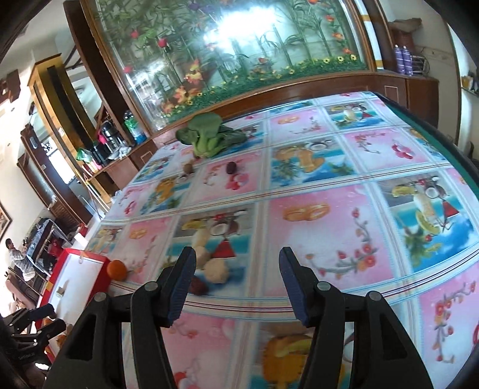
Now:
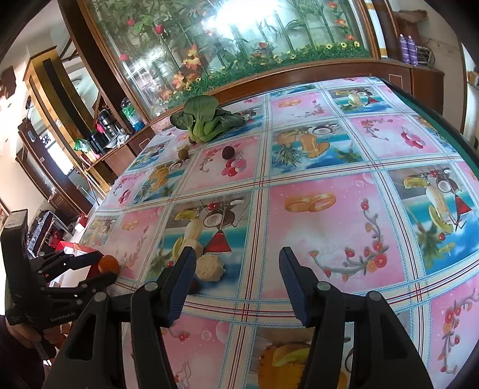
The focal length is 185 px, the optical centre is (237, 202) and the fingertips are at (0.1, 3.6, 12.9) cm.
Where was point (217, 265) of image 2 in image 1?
[223, 269]
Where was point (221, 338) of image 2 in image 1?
[227, 334]
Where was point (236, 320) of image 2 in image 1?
[241, 317]
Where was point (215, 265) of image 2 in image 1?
[222, 269]
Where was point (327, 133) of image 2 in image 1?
[323, 149]
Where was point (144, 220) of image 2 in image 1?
[152, 230]
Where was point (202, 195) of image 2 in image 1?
[207, 207]
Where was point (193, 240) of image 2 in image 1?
[200, 247]
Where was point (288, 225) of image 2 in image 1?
[287, 232]
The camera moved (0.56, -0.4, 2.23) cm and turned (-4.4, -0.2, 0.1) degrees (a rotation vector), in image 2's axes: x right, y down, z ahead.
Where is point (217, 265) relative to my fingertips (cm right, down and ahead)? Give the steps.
Same point in image 1: (223, 269)
Lens distortion: small
Corrected for the turn = (223, 269) rotated by (4.4, 0.2, -0.1) degrees = (224, 253)
Parallax in y = 253 - 265 = -12 px
Pixels from centre = 253 - 202 = 51 px
Depth = (focal length * move down - pixels from centre * move ahead) / parallax = (185 * (-0.4) - 51 * 2.23) / (-12) = (-74 - 113.73) / (-12) = -187.73 / (-12) = 15.6 cm
Right of the camera ≈ -1.8 cm
Down from the camera ≈ 5.6 cm
Offset = (right, down, depth) - fingertips = (-1.8, 5.6, 15.6) - (0.1, 3.6, 12.9) = (-1.9, 2.0, 2.7) cm
Between the fingers? no
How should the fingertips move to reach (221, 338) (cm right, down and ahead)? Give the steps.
Same point in image 1: (227, 334)
Lens distortion: too large to triangulate
Estimated depth ≈ 11.9 cm
Right of the camera ≈ -1.3 cm
Down from the camera ≈ 11.0 cm
Offset = (right, down, depth) - fingertips = (-1.3, 11.0, 11.9) - (0.1, 3.6, 12.9) = (-1.4, 7.4, -1.0) cm
Between the fingers? no
